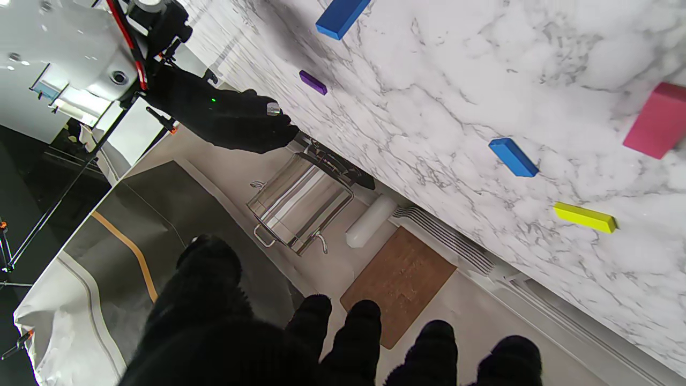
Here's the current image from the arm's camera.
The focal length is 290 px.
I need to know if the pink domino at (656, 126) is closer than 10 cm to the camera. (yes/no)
No
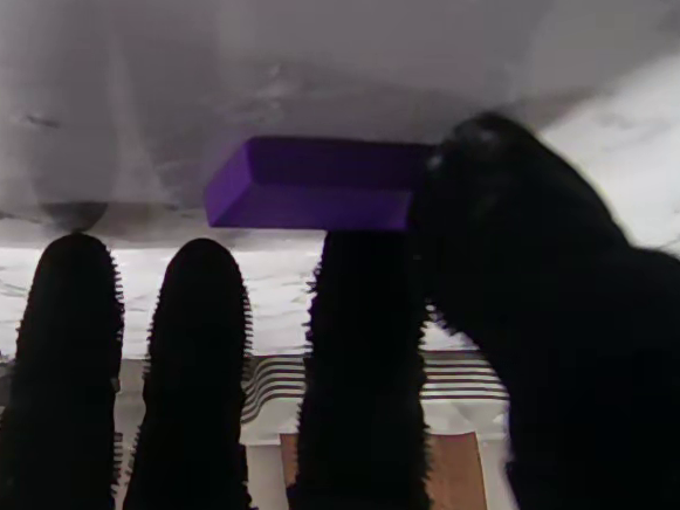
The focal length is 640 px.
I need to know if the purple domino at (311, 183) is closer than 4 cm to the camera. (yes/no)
No
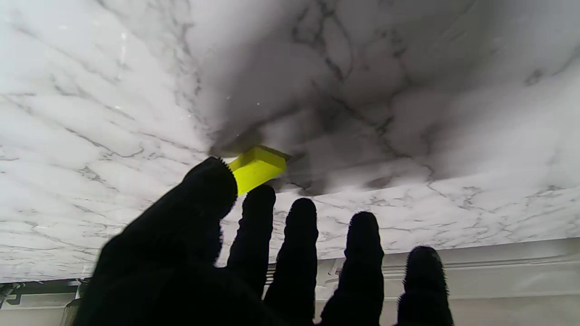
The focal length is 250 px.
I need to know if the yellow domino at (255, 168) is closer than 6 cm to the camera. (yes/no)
No
